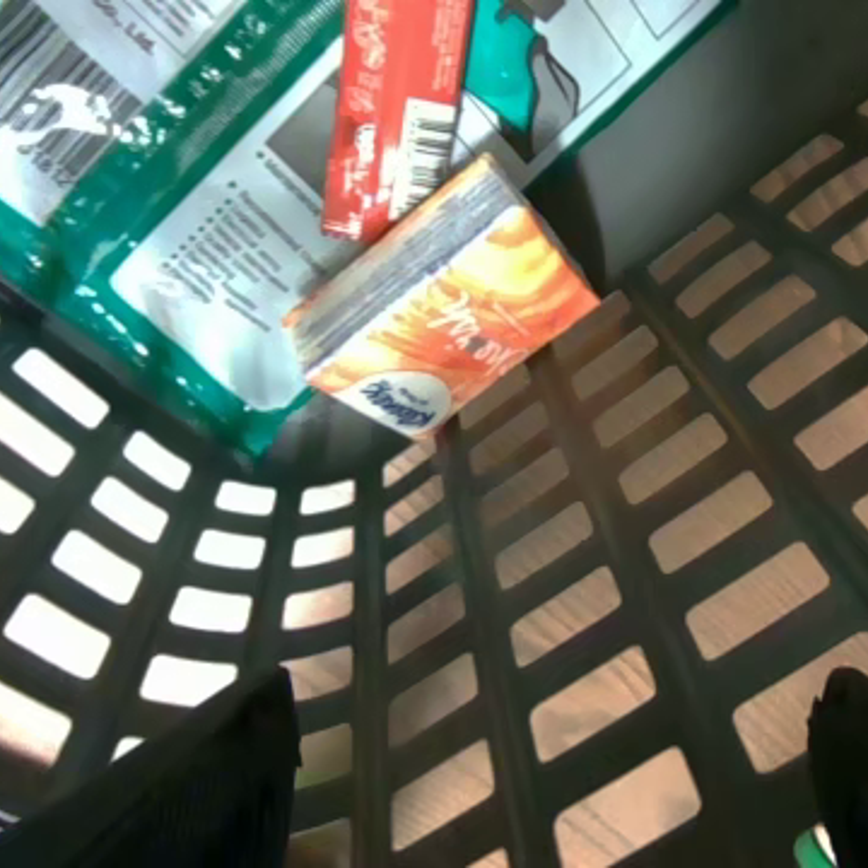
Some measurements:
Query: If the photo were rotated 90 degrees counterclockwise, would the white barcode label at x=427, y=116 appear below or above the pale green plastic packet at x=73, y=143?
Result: Above.
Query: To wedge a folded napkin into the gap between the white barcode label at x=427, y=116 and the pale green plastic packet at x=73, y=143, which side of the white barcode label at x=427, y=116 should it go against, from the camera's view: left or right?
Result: Left.
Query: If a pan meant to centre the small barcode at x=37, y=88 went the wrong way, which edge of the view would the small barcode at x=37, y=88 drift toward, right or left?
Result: Left.
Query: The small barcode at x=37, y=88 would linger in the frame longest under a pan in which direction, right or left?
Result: Left.
